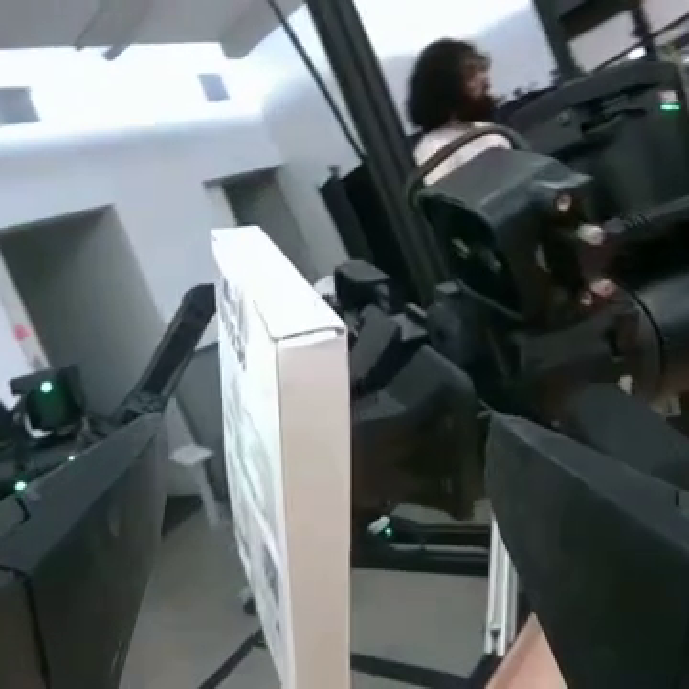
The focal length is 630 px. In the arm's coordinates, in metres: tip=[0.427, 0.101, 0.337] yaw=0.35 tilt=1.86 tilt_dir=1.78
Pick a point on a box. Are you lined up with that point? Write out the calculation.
Box: at (284, 460)
Spot straight below the gripper: (338, 452)
Offset right in the image ≈ -0.010 m
Offset up in the image ≈ 0.008 m
Image right, in the arm's axes = (cos(yaw), sin(yaw)) = (cos(0.35), sin(0.35)) = (0.939, 0.343)
Image up, in the arm's axes = (-sin(yaw), cos(yaw)) = (-0.343, 0.939)
Move = offset right · image right + offset up · image up = -0.010 · (0.939, 0.343) + 0.008 · (-0.343, 0.939) = (-0.012, 0.004) m
Target = tip + move = (0.427, 0.101) + (-0.012, 0.004) = (0.415, 0.105) m
Distance to move = √((-0.012)² + 0.004²) = 0.013 m
Lined up (within 0.02 m)? 0.013 < 0.02, so yes
